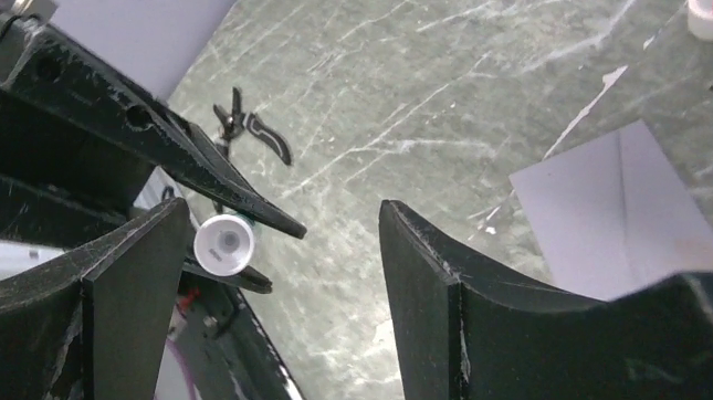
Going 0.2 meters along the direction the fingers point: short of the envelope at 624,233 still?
nope
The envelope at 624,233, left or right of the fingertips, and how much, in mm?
252 right
